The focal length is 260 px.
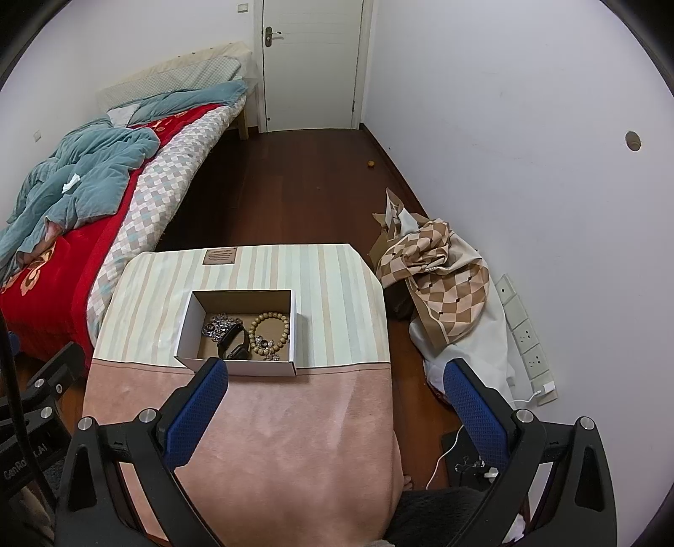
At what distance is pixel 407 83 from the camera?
111.5 centimetres

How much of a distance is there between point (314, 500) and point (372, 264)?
0.979 metres

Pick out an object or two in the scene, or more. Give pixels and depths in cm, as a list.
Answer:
- power strip (527, 337): 63.1 cm
- checkered cloth (442, 278): 82.3 cm

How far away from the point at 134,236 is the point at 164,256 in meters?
0.161

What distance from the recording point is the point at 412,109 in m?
1.161

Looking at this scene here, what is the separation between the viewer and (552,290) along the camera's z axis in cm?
53.0

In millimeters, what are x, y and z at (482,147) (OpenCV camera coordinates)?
(529, -499, 725)

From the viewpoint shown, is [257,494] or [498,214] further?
[498,214]

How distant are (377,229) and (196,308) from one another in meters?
1.056

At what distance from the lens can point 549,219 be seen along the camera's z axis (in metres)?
0.510

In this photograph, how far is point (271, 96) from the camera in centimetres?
175.3

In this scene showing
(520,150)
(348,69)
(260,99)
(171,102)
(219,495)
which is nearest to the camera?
(219,495)

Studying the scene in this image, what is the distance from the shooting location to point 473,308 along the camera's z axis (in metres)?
0.710

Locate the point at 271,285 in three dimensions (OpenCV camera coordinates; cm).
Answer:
(-12.4, -0.1, 49.1)

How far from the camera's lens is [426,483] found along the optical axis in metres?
0.609

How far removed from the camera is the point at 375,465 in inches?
12.31

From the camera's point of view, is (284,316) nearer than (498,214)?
Yes

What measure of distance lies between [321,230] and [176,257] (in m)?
0.829
